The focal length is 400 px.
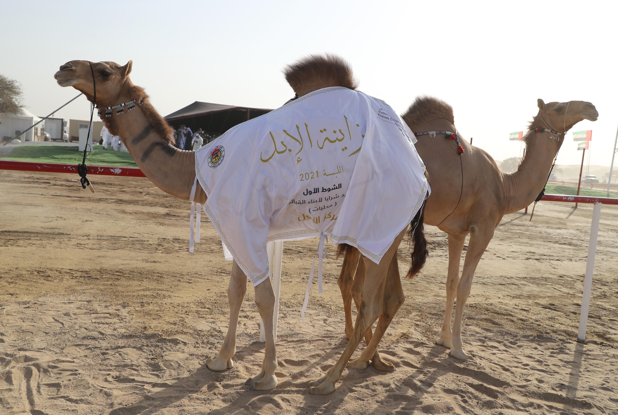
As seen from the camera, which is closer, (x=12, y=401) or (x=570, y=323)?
(x=12, y=401)

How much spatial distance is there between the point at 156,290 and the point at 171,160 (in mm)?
2749

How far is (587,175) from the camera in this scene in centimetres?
4744

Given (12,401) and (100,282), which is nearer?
(12,401)

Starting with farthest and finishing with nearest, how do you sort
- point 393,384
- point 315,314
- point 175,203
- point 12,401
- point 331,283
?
1. point 175,203
2. point 331,283
3. point 315,314
4. point 393,384
5. point 12,401

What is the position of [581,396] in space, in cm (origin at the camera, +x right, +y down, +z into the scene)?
(225, 156, 334)

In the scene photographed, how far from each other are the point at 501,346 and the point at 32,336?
458cm

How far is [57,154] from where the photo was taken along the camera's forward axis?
670 inches

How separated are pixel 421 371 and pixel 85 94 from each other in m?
3.58

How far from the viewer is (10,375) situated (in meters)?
2.95

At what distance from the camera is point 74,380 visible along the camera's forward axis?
298 cm

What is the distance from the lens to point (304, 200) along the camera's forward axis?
297 centimetres

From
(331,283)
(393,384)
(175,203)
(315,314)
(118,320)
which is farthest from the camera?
(175,203)

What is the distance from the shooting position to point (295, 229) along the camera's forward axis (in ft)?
10.2

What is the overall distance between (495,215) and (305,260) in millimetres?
4327

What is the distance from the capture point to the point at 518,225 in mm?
13953

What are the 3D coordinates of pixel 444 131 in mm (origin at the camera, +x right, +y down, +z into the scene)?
(1335, -751, 3984)

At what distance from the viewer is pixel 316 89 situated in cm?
342

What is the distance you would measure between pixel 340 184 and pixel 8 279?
4709 millimetres

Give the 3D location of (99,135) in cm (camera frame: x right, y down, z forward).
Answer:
(-1780, -612, 3444)

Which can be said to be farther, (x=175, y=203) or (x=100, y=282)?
(x=175, y=203)

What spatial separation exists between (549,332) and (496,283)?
7.62 feet

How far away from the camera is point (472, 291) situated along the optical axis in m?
6.47
